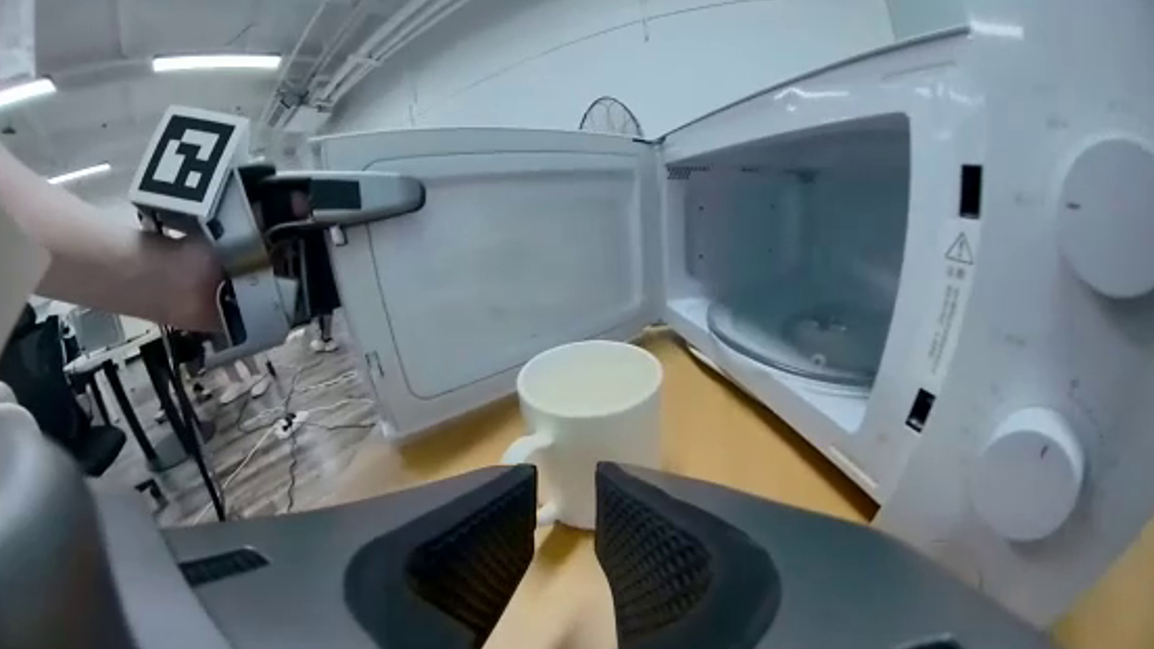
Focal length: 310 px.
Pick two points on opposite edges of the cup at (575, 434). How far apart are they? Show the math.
Physical size: about 6.9 cm
Endpoints: (527, 432), (661, 438)
Apparent size = sqrt((661 - 527)^2 + (438 - 432)^2) = 134 px
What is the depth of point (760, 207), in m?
0.410
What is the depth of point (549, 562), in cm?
15.0
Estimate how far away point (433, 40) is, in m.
2.395
